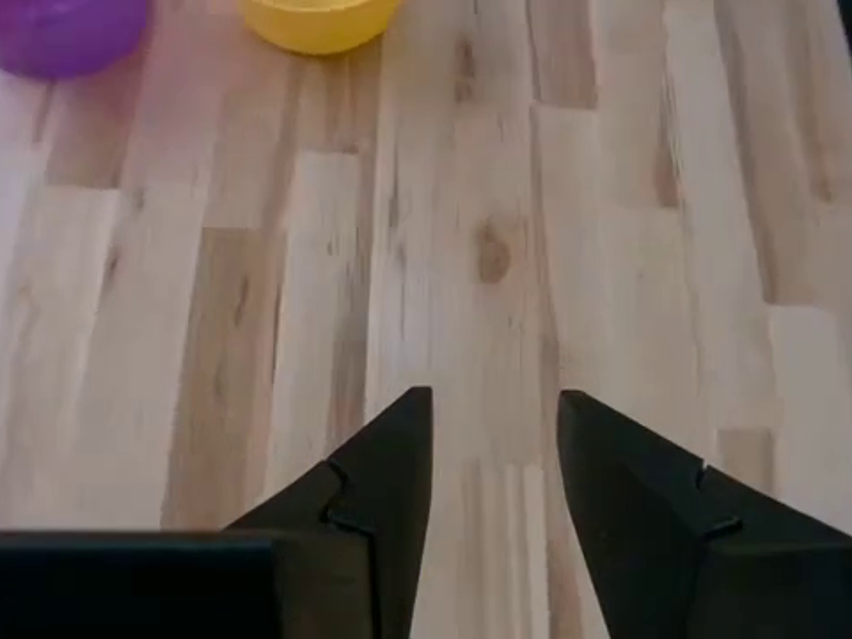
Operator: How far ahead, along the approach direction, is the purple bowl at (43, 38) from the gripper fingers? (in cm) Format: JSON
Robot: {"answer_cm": 21.7}
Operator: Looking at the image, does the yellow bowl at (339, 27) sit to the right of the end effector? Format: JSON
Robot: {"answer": false}
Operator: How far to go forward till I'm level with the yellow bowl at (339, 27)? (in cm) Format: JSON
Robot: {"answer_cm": 25.2}
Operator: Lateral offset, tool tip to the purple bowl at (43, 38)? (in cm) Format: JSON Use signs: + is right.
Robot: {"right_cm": -21.2}
